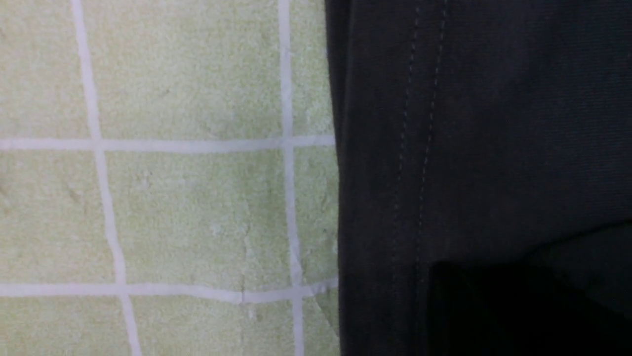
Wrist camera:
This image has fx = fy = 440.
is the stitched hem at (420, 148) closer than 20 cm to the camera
Yep
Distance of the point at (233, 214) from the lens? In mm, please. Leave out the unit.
113
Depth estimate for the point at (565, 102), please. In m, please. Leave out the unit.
0.100
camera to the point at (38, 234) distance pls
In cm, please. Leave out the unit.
11.5
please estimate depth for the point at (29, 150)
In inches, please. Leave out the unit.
4.3
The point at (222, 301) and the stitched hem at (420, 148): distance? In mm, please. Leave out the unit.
66
